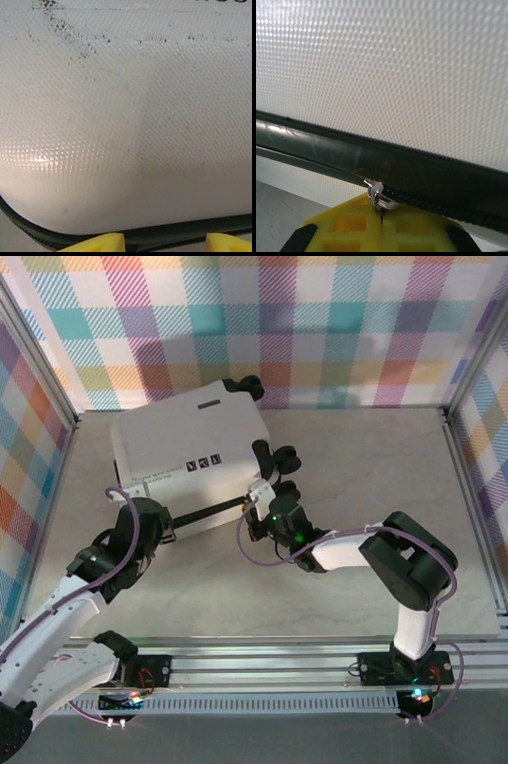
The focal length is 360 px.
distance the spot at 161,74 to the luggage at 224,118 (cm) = 2
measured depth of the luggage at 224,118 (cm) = 10
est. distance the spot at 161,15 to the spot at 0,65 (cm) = 5
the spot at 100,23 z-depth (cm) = 10
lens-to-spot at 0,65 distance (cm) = 10
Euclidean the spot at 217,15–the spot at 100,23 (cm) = 3
